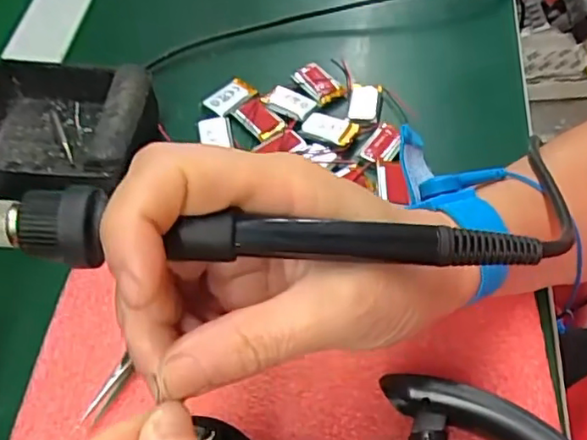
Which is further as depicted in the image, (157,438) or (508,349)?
(508,349)

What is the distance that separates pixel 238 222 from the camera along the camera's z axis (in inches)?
7.04

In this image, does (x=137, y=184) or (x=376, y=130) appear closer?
(x=137, y=184)

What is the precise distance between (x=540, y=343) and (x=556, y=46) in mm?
393

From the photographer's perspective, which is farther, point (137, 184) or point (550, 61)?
point (550, 61)

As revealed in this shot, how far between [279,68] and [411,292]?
283 millimetres

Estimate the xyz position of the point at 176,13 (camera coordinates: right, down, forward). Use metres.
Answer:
(-0.202, -0.369, 1.168)

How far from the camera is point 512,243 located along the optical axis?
0.586 ft

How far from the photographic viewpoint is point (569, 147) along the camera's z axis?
272 millimetres

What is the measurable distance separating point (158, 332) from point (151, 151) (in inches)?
2.06

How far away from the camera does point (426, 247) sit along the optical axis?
177 millimetres

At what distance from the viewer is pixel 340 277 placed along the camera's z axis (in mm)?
179

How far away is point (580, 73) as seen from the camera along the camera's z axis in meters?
0.575

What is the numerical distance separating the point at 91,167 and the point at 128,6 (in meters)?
0.964

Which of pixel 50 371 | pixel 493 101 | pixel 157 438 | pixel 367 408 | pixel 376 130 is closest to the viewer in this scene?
pixel 157 438

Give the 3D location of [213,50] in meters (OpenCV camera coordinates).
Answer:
(-0.051, -0.114, 0.433)

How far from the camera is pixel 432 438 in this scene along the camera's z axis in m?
0.221

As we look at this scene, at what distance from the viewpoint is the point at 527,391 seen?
0.248 m

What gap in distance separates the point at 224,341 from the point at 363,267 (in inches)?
1.82

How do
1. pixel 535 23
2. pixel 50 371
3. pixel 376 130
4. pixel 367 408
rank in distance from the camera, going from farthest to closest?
pixel 535 23, pixel 376 130, pixel 50 371, pixel 367 408

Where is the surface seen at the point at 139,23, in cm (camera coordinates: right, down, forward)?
(-28.0, -36.6, 122.9)

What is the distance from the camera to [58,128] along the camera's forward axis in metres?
0.377

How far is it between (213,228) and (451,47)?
0.320 metres
